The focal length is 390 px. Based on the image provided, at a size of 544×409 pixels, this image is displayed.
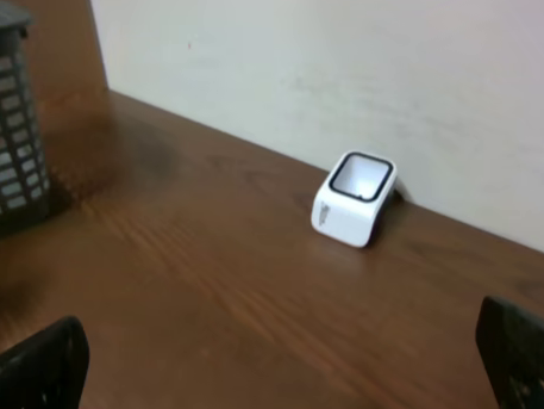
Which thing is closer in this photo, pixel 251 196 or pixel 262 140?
pixel 251 196

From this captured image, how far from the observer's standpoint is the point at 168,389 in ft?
1.213

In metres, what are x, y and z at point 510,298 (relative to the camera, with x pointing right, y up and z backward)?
(0.291, -0.115, -0.471)

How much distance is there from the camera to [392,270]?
1.667 feet

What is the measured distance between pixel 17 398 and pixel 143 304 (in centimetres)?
39.7

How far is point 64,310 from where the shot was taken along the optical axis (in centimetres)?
43.9

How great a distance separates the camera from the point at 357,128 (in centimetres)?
62.4

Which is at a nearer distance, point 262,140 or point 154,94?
point 262,140

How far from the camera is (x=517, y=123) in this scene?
482mm

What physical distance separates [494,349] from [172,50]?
0.863 meters

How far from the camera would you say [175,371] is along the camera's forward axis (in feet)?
1.261

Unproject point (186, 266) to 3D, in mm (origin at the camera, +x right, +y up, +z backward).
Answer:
(-111, -80, -501)

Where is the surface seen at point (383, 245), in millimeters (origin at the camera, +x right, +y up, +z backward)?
(158, -57, -547)

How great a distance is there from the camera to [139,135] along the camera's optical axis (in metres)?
0.807

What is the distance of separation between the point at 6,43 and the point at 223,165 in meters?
0.371

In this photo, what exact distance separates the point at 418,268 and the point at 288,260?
17.1cm

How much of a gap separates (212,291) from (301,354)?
0.433 feet

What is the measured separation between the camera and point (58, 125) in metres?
0.835

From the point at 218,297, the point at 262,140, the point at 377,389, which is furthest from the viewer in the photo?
the point at 262,140

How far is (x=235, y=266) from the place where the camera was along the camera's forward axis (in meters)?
0.503

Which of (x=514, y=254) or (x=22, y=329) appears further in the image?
(x=514, y=254)

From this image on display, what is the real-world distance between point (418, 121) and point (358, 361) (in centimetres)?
34.7

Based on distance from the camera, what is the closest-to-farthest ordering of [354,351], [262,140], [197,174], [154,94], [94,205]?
[354,351] → [94,205] → [197,174] → [262,140] → [154,94]
